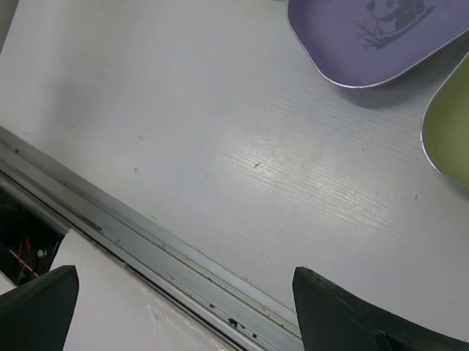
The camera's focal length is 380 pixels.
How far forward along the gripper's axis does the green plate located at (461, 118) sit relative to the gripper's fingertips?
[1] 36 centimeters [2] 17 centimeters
[2] 17 centimeters

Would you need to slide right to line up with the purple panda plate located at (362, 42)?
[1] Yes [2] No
[1] Yes

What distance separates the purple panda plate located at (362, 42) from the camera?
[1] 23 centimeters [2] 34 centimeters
[2] 34 centimeters

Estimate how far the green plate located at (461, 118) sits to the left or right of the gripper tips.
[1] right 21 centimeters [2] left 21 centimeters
[1] right 21 centimeters

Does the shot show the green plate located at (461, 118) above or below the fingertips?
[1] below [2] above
[2] above

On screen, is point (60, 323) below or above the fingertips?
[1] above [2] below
[2] below

